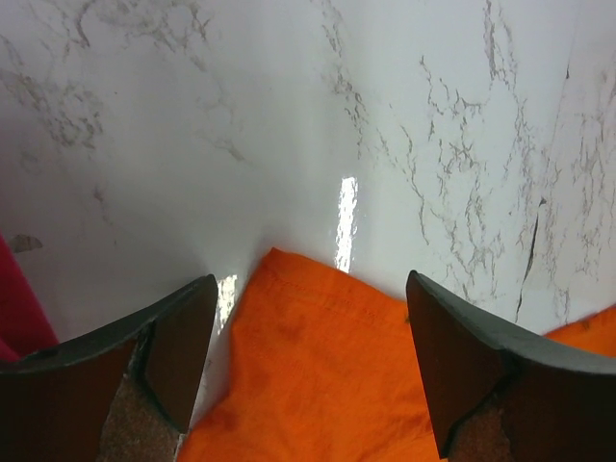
> Point (598,160) is how far from point (518,421)? (in cm) Answer in JSON.
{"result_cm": 30.3}
> What depth does the camera see point (527,99) at? (in cm) Answer in JSON.
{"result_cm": 22.6}
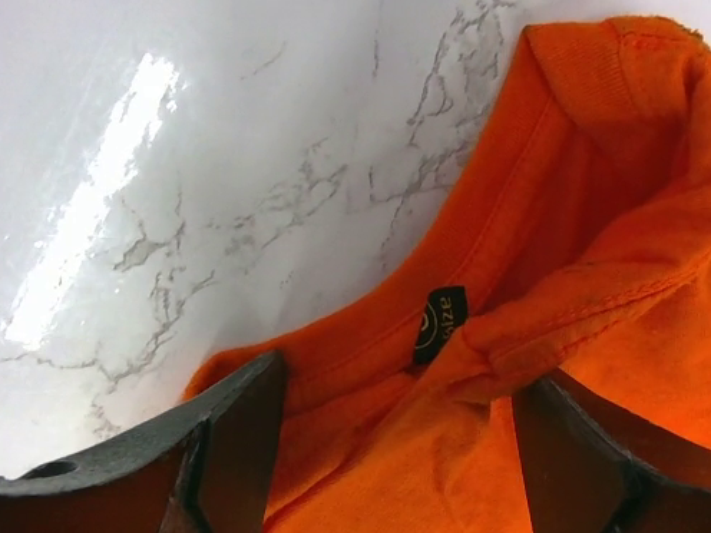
> Point (192,443) is how far from point (178,282)? (in cm) Answer in JSON.
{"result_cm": 6.3}
> What depth does the camera see point (192,443) at? (in cm) Answer in JSON.
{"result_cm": 8.7}
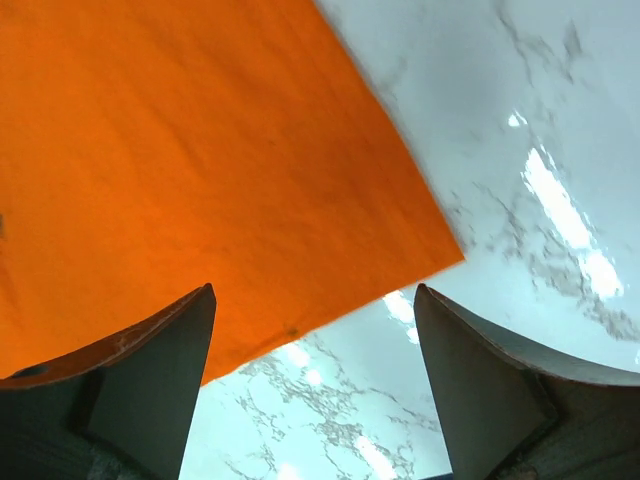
> Point (200,167) is how far from point (117,310)? (in cm) Answer in JSON.
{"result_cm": 13.5}
> What depth does the camera see point (118,70) at? (in cm) Answer in JSON.
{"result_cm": 20.9}
